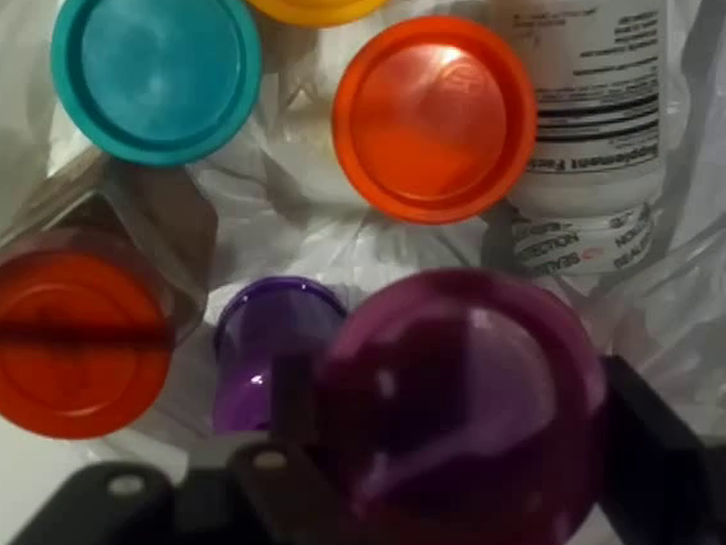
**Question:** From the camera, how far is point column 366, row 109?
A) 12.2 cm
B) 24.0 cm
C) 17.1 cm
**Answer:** B

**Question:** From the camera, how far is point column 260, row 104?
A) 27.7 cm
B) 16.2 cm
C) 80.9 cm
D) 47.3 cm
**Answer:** A

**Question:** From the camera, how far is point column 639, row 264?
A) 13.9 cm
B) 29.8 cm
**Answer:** B

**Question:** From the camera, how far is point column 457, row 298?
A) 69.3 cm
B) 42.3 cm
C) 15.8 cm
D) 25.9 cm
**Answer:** C

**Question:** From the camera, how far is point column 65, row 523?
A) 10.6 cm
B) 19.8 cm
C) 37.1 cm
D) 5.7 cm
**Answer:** A

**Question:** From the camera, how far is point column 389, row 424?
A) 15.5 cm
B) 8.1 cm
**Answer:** A

